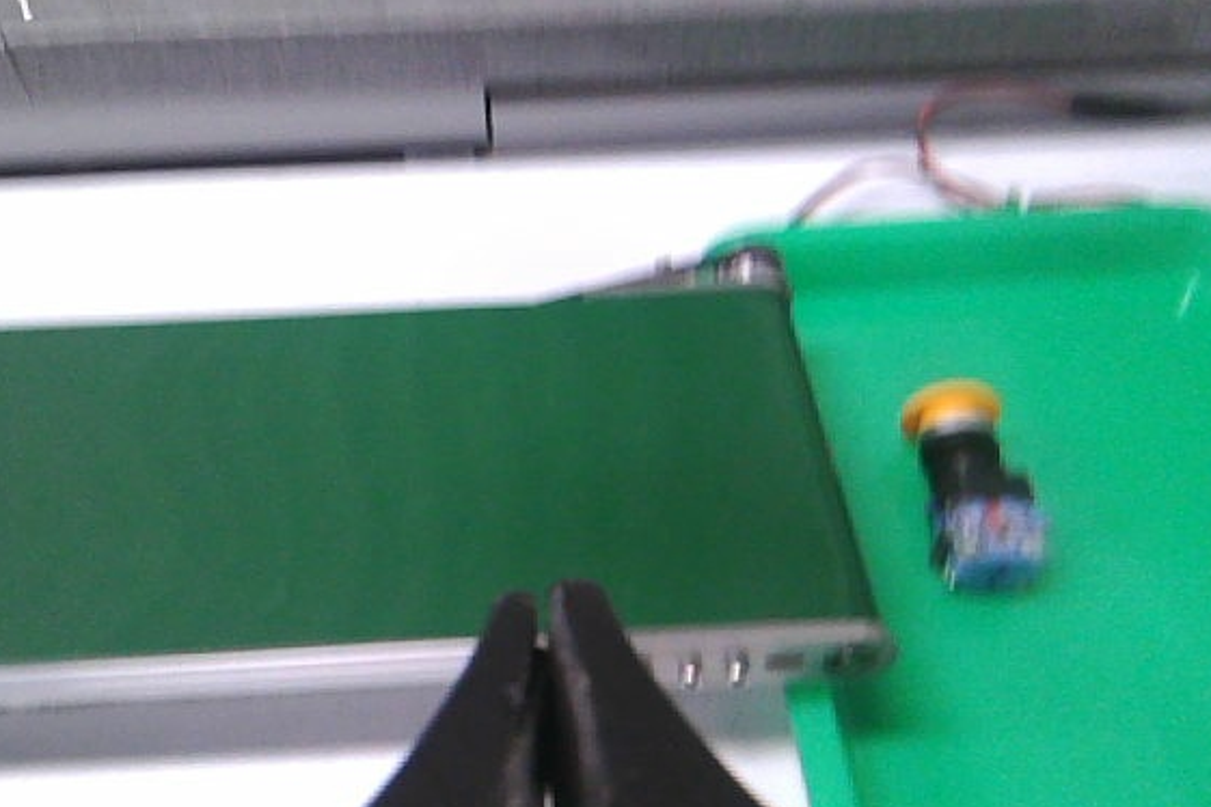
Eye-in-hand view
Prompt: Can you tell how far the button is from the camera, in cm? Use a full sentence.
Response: In this image, the depth of the button is roughly 38.0 centimeters.

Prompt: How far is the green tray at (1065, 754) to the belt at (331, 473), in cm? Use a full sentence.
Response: The estimated distance from the belt to the green tray is 25.3 centimeters.

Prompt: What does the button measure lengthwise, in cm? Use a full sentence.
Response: A ruler laid along the button would read about 8.0 centimeters.

